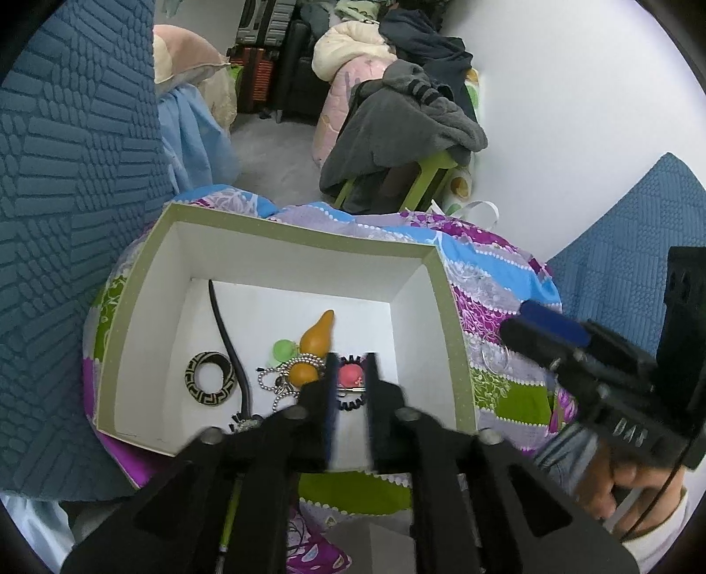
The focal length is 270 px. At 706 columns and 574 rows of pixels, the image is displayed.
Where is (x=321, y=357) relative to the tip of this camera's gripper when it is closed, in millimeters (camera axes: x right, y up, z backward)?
(-26, -27, -114)

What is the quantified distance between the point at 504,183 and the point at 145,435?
3.160ft

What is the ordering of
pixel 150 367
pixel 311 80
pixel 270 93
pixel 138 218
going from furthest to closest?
pixel 270 93
pixel 311 80
pixel 138 218
pixel 150 367

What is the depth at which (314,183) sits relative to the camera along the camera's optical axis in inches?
41.66

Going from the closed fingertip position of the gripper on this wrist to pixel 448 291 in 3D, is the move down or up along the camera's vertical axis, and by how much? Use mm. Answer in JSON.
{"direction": "up", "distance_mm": 35}

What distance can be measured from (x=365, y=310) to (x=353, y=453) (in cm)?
15.5

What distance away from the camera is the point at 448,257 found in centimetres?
40.6

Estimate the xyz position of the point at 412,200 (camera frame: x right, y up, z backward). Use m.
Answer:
(0.186, 0.267, -0.758)

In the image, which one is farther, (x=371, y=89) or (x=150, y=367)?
(x=371, y=89)

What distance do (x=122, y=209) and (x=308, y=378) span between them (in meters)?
0.23

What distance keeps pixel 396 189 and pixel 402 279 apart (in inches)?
34.47

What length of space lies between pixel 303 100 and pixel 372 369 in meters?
1.50

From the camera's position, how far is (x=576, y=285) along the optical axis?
429 mm

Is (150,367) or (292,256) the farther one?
(292,256)

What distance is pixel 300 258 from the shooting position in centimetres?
23.7

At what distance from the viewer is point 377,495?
0.20 metres

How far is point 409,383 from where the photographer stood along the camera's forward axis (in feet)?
0.82

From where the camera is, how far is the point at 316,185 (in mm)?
1059

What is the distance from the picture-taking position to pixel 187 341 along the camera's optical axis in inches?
8.85

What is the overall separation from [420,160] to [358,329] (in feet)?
1.83

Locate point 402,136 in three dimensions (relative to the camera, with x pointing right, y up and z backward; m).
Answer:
(0.136, 0.398, -0.611)

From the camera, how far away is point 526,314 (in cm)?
15.6

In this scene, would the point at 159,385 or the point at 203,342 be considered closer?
the point at 159,385

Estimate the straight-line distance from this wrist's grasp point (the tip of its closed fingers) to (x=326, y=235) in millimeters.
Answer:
114

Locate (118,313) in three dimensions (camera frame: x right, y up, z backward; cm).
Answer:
(-14.5, -1.4, -12.3)

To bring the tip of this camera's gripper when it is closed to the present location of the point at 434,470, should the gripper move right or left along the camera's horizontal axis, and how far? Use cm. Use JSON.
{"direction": "right", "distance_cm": 2.1}

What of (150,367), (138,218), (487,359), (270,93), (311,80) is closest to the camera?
(150,367)
